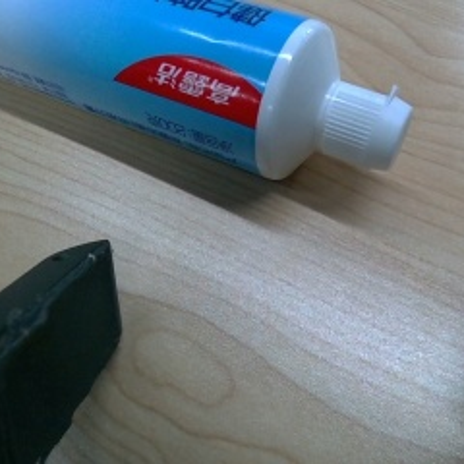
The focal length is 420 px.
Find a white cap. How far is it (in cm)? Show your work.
Pixel: (366, 116)
Edge pixels: (324, 112), (404, 134)
Apparent size = sqrt((404 - 324)^2 + (134 - 112)^2) = 83 px
Real size: about 1.8 cm
Distance = focal length * real size / apparent size = 420 * 1.8 / 83 = 9.1 cm
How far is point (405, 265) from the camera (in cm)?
10.5
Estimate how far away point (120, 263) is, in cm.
10.5
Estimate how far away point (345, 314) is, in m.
0.099
